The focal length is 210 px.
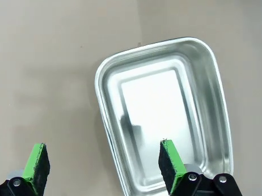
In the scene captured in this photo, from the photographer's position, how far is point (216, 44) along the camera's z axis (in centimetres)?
25.8

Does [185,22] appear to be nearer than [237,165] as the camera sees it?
Yes

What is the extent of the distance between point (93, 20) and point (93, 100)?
0.098m

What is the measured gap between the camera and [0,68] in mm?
229

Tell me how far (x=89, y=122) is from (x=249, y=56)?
0.244 m

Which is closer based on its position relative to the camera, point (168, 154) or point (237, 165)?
point (168, 154)

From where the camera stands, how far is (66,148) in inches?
9.64

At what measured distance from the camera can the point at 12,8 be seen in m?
0.225

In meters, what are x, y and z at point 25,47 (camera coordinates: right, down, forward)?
(-0.133, -0.064, 0.231)

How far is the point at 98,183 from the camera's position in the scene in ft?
0.828

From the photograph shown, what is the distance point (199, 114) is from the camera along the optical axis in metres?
0.256

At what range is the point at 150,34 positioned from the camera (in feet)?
0.813

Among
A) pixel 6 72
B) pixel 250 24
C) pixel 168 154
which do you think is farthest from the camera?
pixel 250 24

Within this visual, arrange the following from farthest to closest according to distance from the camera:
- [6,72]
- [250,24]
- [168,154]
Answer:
[250,24]
[6,72]
[168,154]

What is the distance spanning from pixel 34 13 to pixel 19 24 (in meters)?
0.025

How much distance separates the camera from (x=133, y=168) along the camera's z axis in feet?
0.835

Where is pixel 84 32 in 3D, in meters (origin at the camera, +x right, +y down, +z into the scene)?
(-0.057, -0.080, 0.239)

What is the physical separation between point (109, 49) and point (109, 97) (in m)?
0.058

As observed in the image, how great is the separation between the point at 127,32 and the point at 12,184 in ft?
0.688

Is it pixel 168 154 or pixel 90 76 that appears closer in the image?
pixel 168 154

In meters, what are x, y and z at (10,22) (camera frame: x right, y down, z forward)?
(-0.158, -0.100, 0.226)

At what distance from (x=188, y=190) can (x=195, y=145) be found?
0.592ft

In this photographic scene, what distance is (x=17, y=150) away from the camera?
237mm
